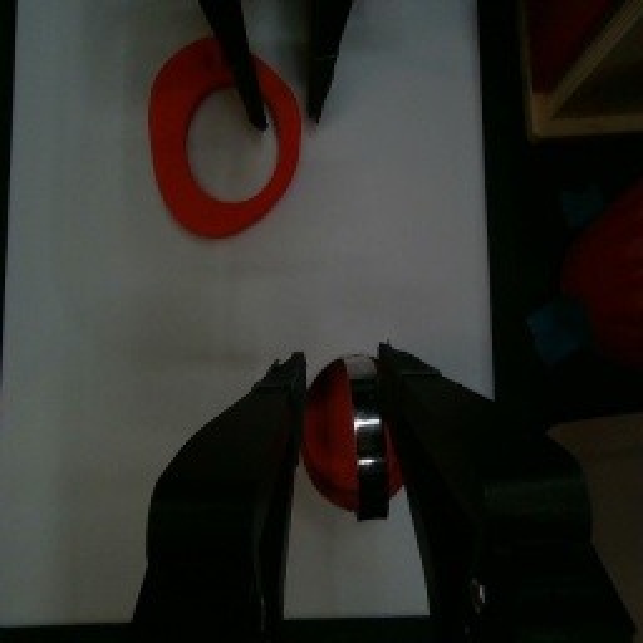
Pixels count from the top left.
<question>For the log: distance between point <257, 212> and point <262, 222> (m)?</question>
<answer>Close to 0.005 m.</answer>
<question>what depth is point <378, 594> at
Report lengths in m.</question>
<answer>0.210 m.</answer>
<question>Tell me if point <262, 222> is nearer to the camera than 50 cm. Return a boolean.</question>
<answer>true</answer>
